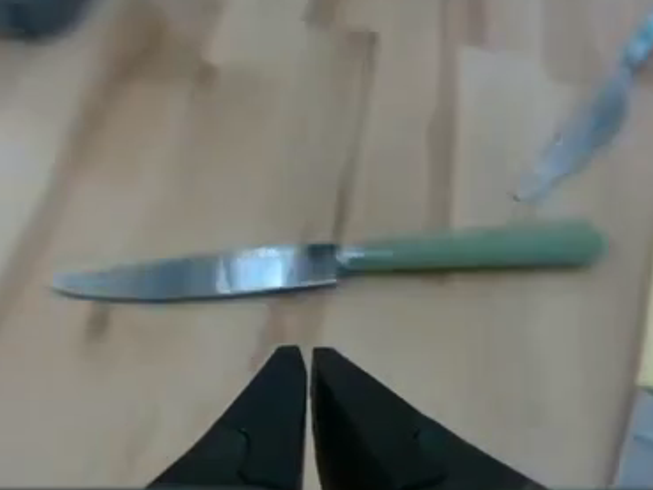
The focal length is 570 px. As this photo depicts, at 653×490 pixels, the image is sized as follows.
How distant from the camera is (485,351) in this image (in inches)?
8.54

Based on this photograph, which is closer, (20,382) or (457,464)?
(457,464)

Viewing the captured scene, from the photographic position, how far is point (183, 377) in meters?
0.200

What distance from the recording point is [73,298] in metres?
0.213

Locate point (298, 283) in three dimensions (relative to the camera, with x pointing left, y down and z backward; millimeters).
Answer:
(12, 15, -225)

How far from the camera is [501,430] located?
0.200 metres

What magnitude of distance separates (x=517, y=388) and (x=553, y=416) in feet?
0.047

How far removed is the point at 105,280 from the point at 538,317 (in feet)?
0.552

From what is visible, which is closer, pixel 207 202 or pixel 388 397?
pixel 388 397

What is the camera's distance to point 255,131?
0.271 meters

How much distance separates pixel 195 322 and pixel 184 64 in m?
0.150

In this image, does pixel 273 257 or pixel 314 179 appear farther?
pixel 314 179

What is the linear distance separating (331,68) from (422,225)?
10.5 centimetres

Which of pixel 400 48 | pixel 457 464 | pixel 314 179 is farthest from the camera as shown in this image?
pixel 400 48

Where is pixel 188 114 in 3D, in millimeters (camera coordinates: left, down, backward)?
(67, -63, -275)

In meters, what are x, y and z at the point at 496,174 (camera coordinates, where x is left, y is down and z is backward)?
(-0.074, -0.031, -0.268)

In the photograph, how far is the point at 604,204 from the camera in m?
0.262

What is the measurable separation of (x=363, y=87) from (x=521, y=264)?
11.8 cm

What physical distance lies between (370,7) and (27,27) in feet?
0.616

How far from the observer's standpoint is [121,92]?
11.00 inches

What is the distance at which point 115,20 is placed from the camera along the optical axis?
312 millimetres

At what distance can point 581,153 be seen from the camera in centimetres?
27.9

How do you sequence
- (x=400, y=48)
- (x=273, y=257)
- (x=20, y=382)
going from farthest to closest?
1. (x=400, y=48)
2. (x=273, y=257)
3. (x=20, y=382)
